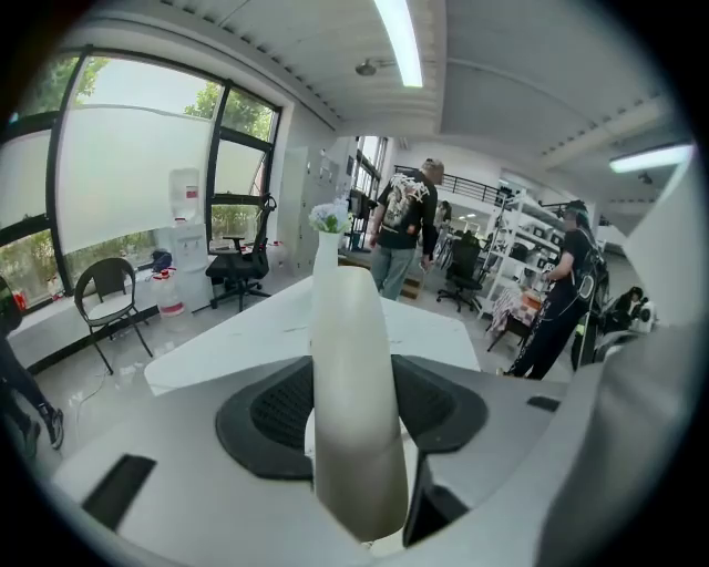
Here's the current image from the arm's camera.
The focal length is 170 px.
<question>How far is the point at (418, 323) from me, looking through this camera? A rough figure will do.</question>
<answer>2 feet.</answer>
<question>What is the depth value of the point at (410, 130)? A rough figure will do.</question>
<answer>7 feet.</answer>
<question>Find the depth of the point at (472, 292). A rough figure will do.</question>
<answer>9 feet.</answer>
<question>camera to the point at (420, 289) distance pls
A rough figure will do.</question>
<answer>9 feet.</answer>
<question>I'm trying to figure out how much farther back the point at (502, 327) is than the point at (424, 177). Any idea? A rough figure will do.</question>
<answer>1 foot.</answer>
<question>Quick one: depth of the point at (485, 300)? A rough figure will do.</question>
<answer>7 feet.</answer>
